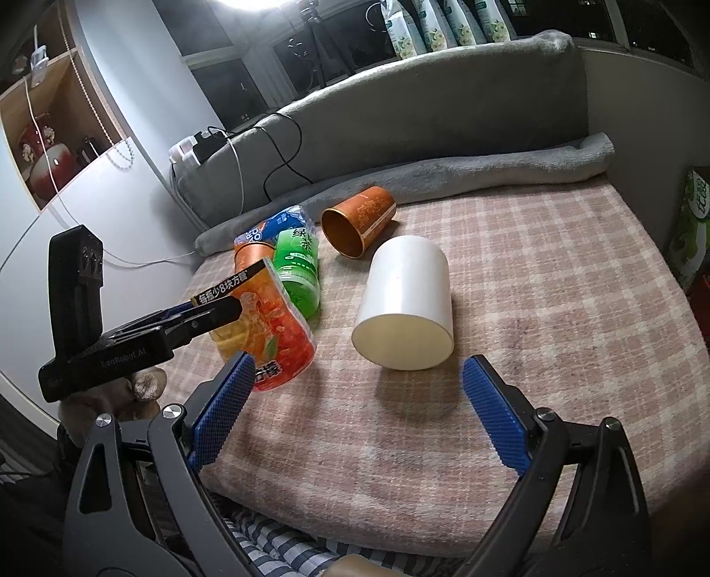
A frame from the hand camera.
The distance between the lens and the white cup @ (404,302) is 6.8 inches.
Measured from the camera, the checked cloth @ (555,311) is 7.3 inches away.
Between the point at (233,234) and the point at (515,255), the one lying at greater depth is the point at (233,234).
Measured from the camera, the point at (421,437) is 6.7 inches away.
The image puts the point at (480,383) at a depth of 3.7 inches.
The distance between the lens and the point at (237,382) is 3.7 inches.
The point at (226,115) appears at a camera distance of 32.5 inches.
